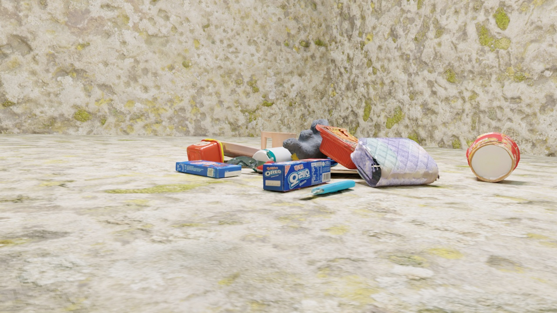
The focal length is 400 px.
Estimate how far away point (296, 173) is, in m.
0.852
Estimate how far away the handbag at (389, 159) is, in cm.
97.9
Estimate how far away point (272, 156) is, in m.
1.123
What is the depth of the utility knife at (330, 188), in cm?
80.3
